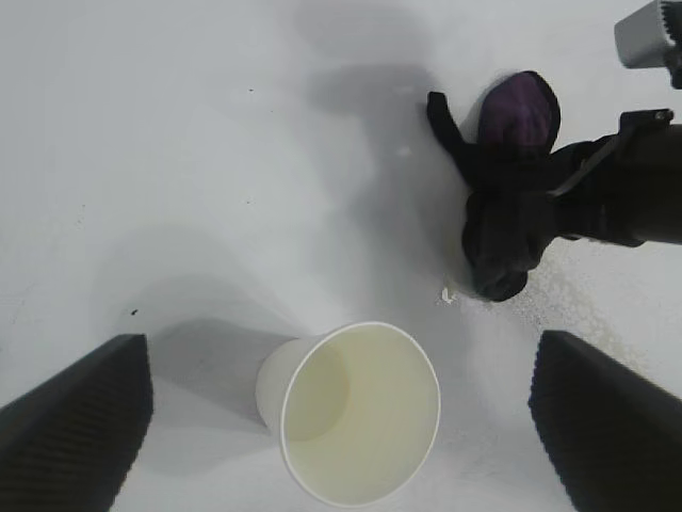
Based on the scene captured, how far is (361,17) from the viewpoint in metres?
0.35

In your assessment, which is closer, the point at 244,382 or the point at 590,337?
the point at 244,382

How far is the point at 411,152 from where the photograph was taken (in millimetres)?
352

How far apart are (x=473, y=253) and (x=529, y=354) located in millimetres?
87

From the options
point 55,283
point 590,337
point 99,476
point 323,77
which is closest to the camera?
point 99,476

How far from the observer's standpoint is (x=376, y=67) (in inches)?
13.72

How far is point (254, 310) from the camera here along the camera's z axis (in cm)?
30.1

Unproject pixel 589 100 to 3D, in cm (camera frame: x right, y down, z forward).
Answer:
(18.2, -10.6, 41.7)

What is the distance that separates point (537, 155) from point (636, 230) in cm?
10.4

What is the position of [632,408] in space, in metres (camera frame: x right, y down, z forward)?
(0.045, 0.026, 0.088)

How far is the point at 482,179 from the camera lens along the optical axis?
35.7 centimetres

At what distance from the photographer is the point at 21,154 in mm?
264

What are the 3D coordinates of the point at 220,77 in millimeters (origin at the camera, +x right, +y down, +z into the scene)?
(-71, -91, 307)

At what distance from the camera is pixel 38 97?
27.0 cm

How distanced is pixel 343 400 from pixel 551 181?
166mm

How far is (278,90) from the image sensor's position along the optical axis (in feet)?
1.05

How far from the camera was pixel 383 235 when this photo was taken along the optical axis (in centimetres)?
33.8

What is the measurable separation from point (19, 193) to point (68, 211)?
22 millimetres

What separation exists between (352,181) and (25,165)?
6.72 inches

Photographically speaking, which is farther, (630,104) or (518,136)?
(630,104)

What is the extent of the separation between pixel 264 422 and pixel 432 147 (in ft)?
0.65

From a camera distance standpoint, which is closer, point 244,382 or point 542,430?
point 542,430

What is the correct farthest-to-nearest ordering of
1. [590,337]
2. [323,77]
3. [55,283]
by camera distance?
[590,337] > [323,77] > [55,283]
